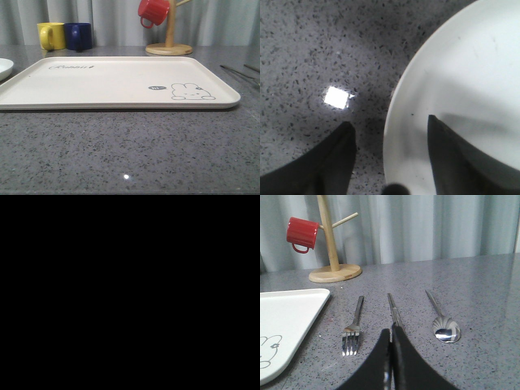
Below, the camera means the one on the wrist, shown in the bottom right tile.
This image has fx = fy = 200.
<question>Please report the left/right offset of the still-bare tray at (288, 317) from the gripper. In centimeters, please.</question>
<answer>left by 18</answer>
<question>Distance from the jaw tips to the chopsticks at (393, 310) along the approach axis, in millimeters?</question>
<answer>223</answer>
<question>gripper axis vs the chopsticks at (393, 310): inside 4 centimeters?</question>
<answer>No</answer>
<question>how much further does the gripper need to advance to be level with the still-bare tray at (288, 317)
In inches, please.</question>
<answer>9</answer>
